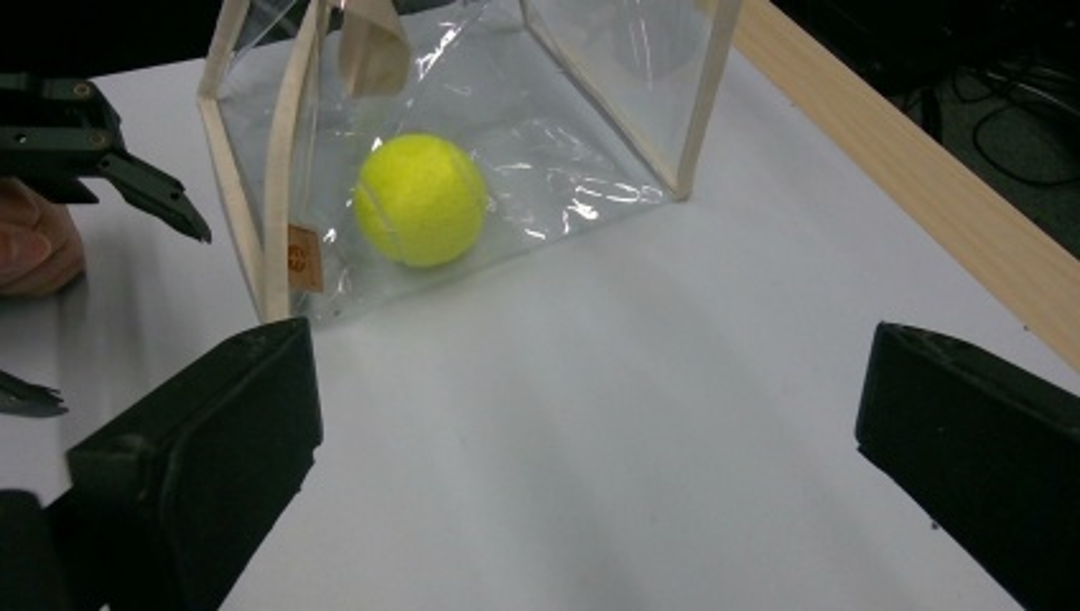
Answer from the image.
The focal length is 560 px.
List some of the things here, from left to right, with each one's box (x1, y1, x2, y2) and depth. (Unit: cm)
1. clear plastic bag: [201, 0, 736, 321]; 37.6 cm
2. yellow tennis ball: [354, 132, 487, 267]; 25.4 cm

